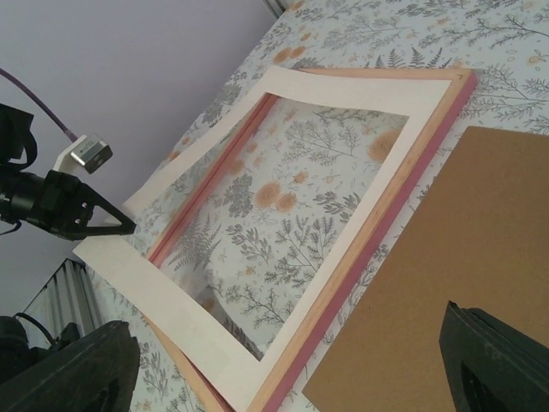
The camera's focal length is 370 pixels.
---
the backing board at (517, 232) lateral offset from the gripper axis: 18.1 centimetres right
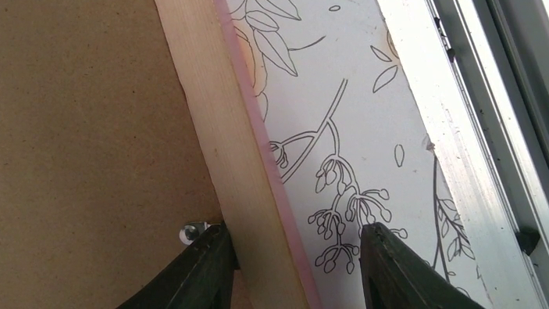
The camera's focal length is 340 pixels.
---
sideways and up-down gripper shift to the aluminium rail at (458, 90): 5.8 centimetres right, 3.0 centimetres up
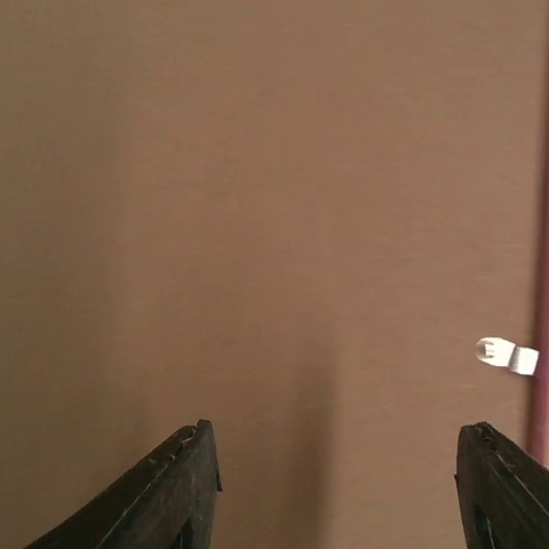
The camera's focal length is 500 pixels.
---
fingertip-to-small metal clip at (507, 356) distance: 7.8 centimetres
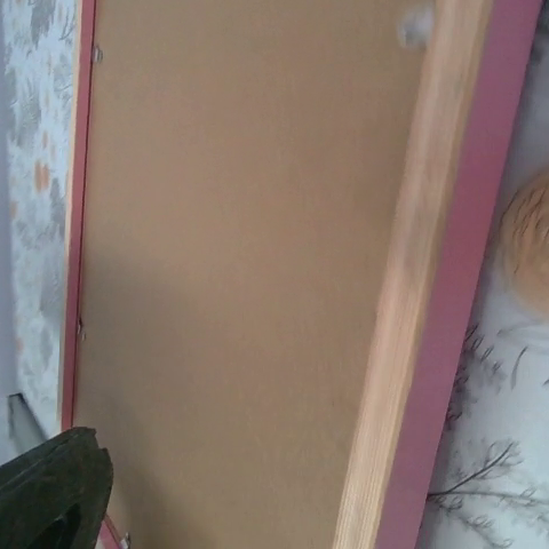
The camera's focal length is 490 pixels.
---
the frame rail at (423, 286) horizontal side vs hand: Right
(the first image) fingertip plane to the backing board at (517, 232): 18.8 centimetres
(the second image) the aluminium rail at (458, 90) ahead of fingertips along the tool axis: 4.4 centimetres
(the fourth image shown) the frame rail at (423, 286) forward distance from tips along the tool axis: 3.9 centimetres
